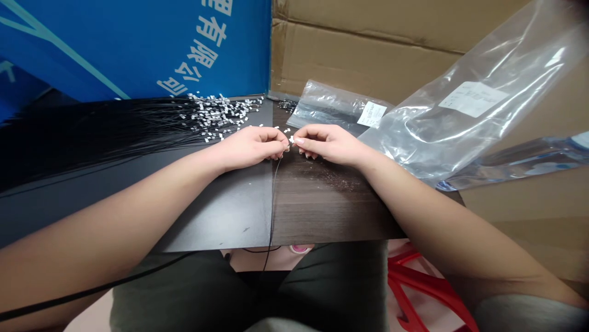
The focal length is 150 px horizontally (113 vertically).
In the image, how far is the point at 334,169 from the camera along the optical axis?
299 mm

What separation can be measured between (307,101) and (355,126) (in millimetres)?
141

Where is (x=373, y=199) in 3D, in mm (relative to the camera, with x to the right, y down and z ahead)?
(158, 80, 273)

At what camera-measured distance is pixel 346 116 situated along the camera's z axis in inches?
13.83

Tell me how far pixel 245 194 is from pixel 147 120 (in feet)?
0.93

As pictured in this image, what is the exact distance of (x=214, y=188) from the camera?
0.827 ft

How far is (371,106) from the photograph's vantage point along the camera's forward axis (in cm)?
34.5

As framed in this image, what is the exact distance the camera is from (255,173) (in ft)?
0.89

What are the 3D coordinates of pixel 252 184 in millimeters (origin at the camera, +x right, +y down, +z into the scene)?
(-64, 41, 256)

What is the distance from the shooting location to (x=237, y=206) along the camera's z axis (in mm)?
235

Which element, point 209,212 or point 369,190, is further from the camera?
point 369,190

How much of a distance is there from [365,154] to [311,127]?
0.10 m

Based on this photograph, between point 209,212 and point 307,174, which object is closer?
point 209,212

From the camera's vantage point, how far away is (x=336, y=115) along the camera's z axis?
1.158 ft

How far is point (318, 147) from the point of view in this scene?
0.738ft

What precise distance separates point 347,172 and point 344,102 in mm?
215

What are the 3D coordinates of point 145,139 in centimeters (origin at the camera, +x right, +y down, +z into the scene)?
(-29.3, -7.5, 29.7)

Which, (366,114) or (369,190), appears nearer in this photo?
(369,190)

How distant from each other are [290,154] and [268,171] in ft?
0.23

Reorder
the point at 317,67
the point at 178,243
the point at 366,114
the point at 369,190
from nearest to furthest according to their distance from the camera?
the point at 178,243, the point at 369,190, the point at 317,67, the point at 366,114

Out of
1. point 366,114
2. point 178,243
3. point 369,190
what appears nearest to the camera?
point 178,243

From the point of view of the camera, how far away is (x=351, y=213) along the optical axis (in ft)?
0.82

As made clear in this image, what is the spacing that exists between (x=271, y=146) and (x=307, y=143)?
6.5cm
